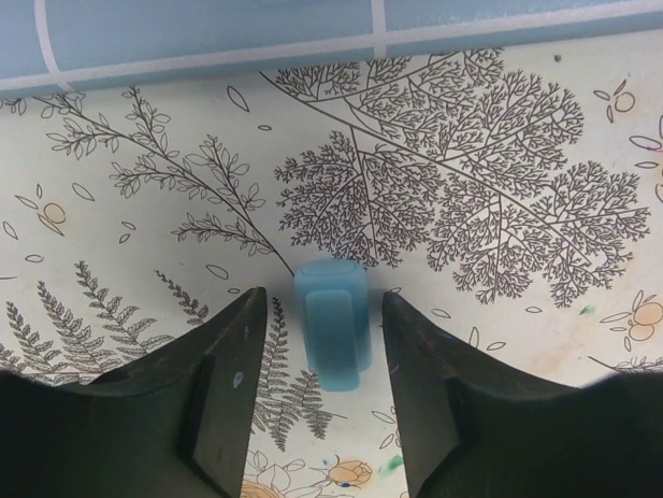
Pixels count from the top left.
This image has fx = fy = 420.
Input: Who is nearer to the camera, point column 134, row 310 or point column 117, row 479? Reply in plain English.
Output: Between point column 134, row 310 and point column 117, row 479, the one closer to the camera is point column 117, row 479.
Input: Who is nearer to the camera, point column 603, row 271 or point column 532, row 38? Reply in plain English.
Output: Between point column 603, row 271 and point column 532, row 38, the one closer to the camera is point column 532, row 38.
Input: Who is nearer to the camera, point column 430, row 39 or point column 661, row 297? Reply in plain English.
Output: Between point column 430, row 39 and point column 661, row 297, the one closer to the camera is point column 430, row 39.
